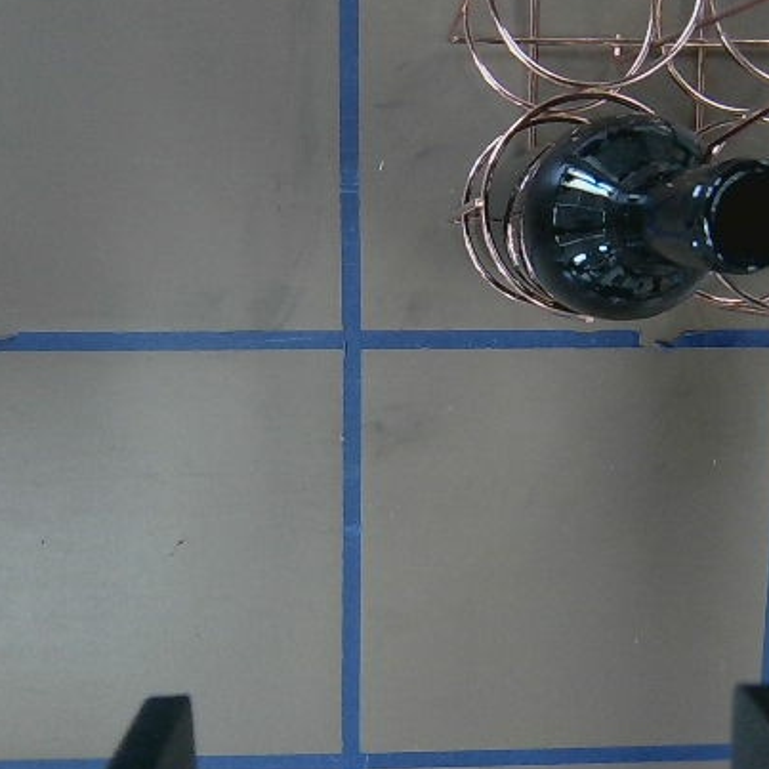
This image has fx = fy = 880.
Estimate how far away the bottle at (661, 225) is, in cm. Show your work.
Actual span ~ 6.5 cm
Endpoints: (614, 117), (691, 292)
Span in the image = sqrt((691 - 614)**2 + (292 - 117)**2) = 191 px
Distance from the camera = focal length * actual span / span in the image = 880 * 6.5 / 191 = 29.9 cm
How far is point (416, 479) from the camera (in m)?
0.477
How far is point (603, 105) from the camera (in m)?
0.453
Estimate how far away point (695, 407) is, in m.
0.478
